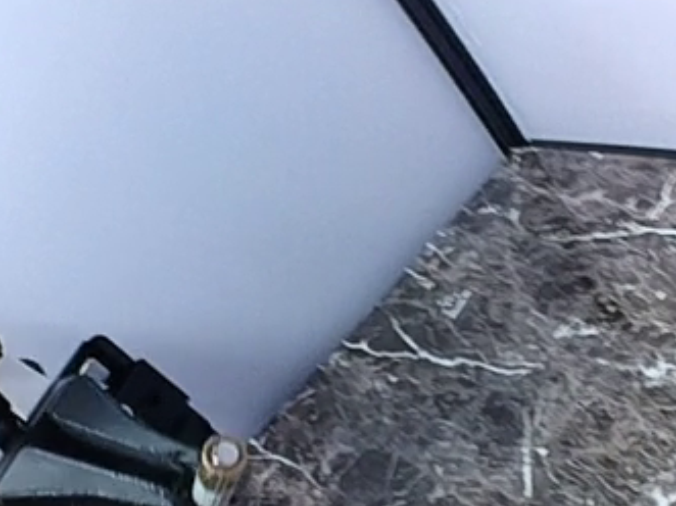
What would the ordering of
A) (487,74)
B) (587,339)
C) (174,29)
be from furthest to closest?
(487,74) → (174,29) → (587,339)

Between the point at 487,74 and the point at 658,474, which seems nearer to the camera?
the point at 658,474

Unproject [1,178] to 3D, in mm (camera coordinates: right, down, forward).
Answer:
(-357, -80, 681)

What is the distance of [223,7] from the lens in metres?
0.770

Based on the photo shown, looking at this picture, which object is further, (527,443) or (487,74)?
(487,74)

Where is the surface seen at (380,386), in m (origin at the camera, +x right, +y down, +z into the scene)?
(0.045, 0.141, 0.729)

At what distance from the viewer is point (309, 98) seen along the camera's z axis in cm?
83.7

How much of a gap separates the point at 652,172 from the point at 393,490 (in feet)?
1.390

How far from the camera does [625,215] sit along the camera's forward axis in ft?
2.210

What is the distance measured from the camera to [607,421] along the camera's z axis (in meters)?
0.510

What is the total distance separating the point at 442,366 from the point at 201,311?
0.956 feet

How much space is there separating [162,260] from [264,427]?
0.250 metres

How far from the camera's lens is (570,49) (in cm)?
74.0

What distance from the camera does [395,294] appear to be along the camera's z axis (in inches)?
33.02

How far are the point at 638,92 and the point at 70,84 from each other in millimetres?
614

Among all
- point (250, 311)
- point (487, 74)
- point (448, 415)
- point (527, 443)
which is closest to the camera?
point (527, 443)

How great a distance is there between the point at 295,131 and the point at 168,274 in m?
0.227

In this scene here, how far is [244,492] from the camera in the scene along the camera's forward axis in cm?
73.5

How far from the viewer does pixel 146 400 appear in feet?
0.872

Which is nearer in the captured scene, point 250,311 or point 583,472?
point 583,472

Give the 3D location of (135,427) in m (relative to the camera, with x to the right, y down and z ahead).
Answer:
(-0.063, 0.054, 0.207)

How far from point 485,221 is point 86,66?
1.620ft

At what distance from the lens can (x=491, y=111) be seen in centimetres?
93.7
